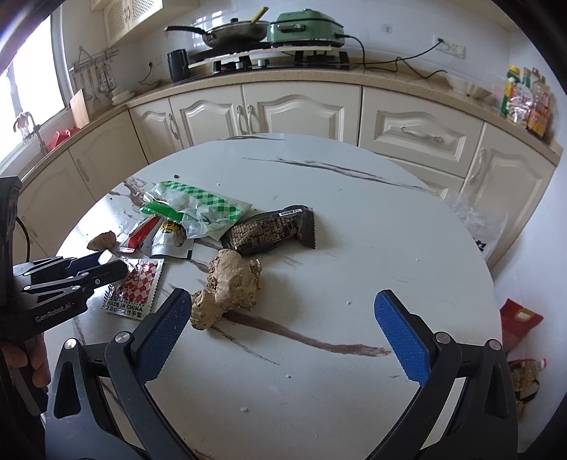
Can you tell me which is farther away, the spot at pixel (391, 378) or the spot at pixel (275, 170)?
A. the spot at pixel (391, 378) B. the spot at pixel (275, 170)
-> B
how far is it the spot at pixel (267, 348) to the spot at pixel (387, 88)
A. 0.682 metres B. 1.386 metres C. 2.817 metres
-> A
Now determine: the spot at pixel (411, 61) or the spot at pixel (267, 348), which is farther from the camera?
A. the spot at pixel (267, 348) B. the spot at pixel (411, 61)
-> B
